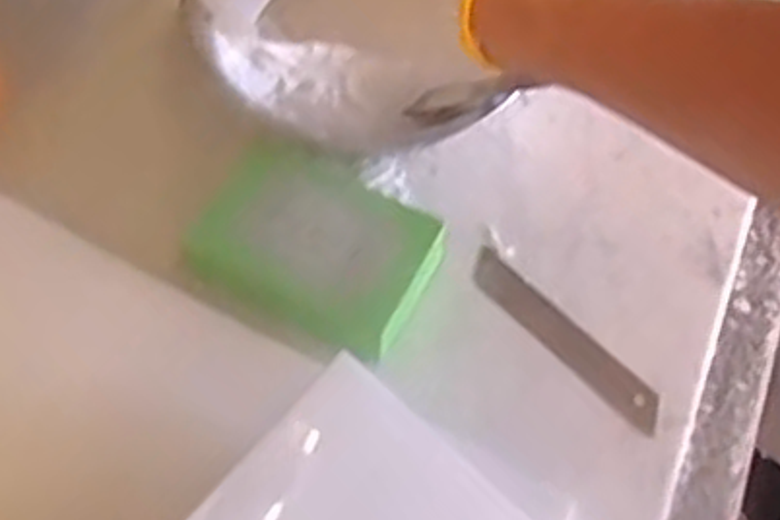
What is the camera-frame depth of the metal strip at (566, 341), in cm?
48.6
